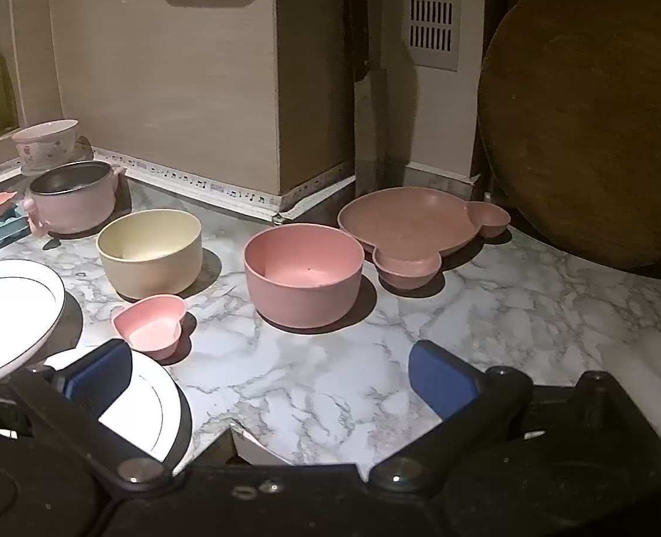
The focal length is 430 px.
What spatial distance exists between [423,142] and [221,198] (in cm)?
29.7

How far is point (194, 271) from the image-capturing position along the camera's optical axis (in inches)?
16.85

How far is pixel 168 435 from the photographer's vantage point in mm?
278

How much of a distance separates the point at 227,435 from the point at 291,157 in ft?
0.958

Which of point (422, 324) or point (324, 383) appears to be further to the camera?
point (422, 324)

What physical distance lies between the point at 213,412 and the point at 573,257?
0.491 meters

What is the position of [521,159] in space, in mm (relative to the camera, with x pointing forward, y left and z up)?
(516, -249, 134)

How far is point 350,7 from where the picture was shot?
0.445 metres

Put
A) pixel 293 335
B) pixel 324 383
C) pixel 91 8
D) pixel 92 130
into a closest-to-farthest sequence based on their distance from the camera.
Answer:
pixel 324 383 < pixel 293 335 < pixel 91 8 < pixel 92 130

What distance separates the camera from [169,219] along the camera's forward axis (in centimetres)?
47.2

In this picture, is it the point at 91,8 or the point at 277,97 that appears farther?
the point at 91,8

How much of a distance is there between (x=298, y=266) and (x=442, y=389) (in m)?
0.354

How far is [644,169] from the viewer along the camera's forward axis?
428mm

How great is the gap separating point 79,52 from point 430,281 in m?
0.606

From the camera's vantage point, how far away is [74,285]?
1.429 feet

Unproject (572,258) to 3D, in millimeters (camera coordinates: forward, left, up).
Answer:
(533, -329, 9)

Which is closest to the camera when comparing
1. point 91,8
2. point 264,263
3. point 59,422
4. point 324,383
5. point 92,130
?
point 59,422

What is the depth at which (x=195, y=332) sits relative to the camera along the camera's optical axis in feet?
1.275

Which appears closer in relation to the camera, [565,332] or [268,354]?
[268,354]

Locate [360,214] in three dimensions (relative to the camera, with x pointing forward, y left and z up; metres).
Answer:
(0.557, -0.038, 0.068)

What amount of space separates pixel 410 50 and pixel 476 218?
244mm

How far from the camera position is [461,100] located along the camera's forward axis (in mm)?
544

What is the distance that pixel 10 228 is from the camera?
1.623 feet
